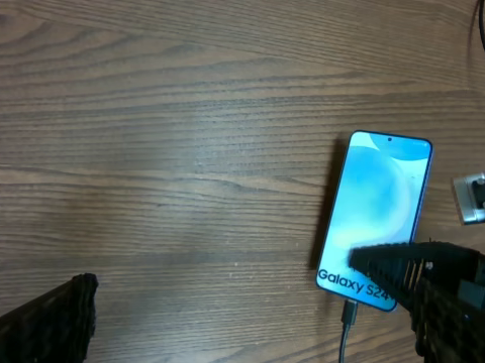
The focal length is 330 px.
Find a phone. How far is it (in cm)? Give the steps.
Pixel: (386, 165)
Opposite edges: (354, 300), (394, 135)
Size in the image = √((394 - 354)² + (300 - 135)²) = 170 px
Actual size ≈ 15.7 cm
Depth = focal length · actual size / size in the image = 330 · 15.7 / 170 = 30.5 cm
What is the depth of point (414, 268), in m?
0.273
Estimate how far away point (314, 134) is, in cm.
34.1
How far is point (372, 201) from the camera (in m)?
0.303
